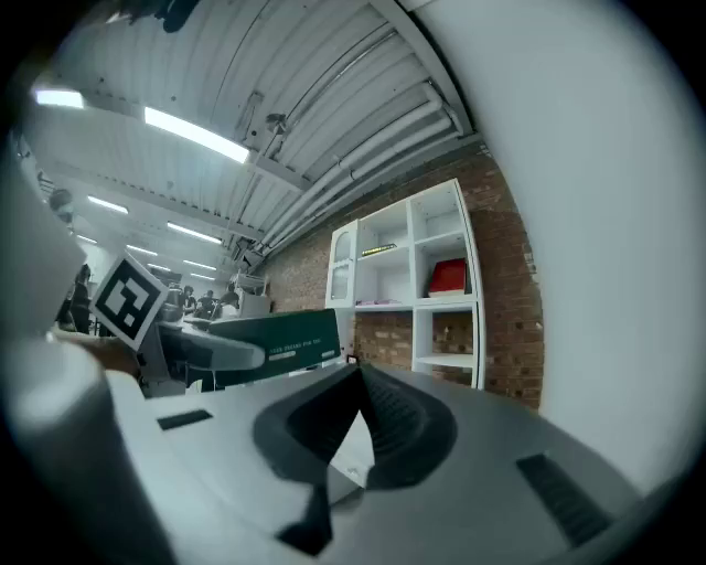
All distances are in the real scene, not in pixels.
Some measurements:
point-to-point distance pixel <232, 252>–pixel <290, 167>: 3.54 m
direct distance pixel <375, 273>–pixel <437, 224>: 0.56 m
lens-to-pixel <375, 273> distance: 1.25 m
deeper object, pixel <249, 195> vs pixel <232, 252>: pixel <232, 252>
